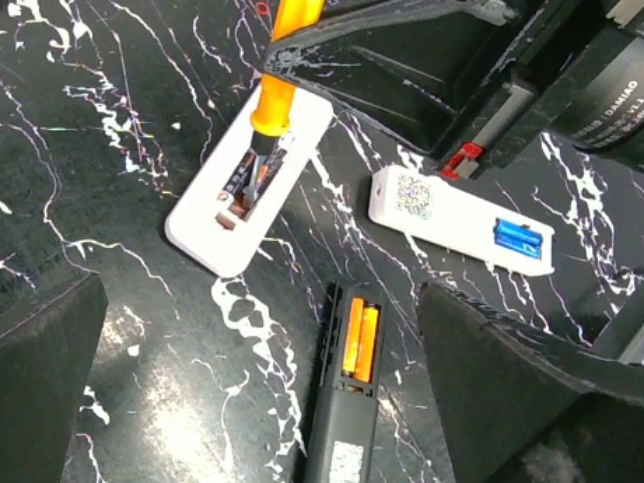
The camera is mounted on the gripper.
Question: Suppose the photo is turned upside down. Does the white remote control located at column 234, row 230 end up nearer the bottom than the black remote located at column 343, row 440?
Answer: yes

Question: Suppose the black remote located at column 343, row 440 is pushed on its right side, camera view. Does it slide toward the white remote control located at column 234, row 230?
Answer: yes

